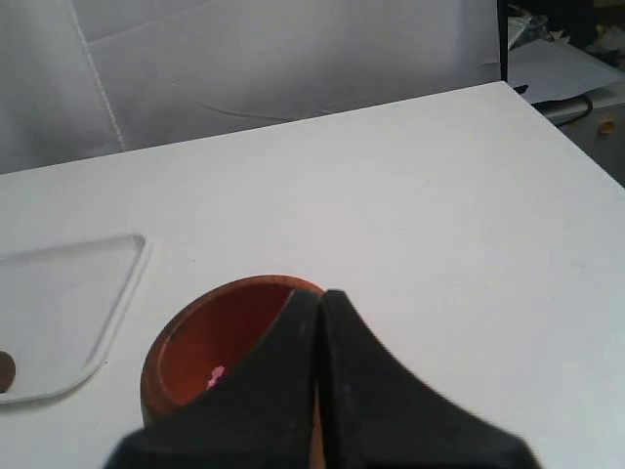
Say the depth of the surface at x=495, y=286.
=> It's roughly 36.9 cm from the lens.
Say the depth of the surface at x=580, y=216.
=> It's roughly 42.2 cm from the lens.
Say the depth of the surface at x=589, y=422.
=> It's roughly 27.1 cm from the lens.
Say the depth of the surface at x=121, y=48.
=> It's roughly 74.1 cm from the lens.
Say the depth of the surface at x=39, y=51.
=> It's roughly 72.0 cm from the lens.
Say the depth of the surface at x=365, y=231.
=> It's roughly 45.5 cm from the lens.
